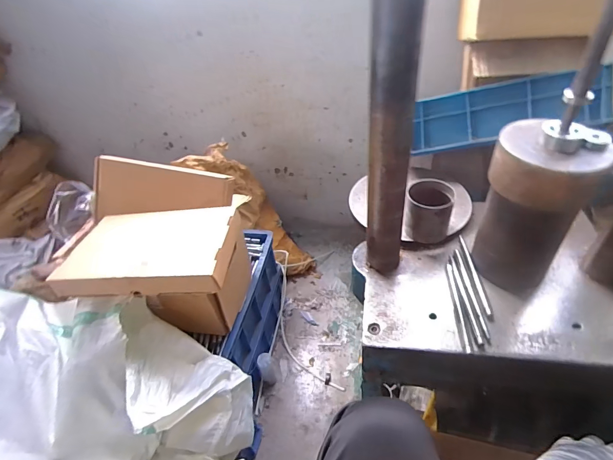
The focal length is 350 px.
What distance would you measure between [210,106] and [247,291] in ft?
2.15

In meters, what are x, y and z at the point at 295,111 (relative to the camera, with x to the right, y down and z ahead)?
(-0.029, -0.371, 1.115)

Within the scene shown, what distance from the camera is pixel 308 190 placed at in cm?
132.0

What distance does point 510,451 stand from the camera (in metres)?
0.67

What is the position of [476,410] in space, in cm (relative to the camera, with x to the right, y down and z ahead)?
(36.9, 38.9, 73.7)

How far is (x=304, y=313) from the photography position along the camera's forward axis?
1134 millimetres

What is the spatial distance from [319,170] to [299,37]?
434 millimetres

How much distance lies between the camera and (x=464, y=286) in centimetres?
60.7

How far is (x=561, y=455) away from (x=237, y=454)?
591mm

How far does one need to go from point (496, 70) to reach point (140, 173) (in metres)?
0.78

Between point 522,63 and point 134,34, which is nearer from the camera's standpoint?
point 522,63

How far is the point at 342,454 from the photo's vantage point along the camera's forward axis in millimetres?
436

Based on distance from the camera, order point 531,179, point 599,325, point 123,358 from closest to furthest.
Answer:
point 531,179 → point 599,325 → point 123,358

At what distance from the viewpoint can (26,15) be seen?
3.904ft

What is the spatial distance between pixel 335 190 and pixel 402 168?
30.11 inches

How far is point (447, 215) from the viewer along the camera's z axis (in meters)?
0.66

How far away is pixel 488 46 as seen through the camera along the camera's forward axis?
725mm

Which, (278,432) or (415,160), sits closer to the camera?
(278,432)

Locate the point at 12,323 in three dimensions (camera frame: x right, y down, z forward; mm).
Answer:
(-571, 183, 744)

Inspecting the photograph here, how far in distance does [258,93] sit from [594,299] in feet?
3.19

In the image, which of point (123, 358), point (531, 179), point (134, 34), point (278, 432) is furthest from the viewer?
point (134, 34)

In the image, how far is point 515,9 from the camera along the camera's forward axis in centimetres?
62.9

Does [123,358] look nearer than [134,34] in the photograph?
Yes
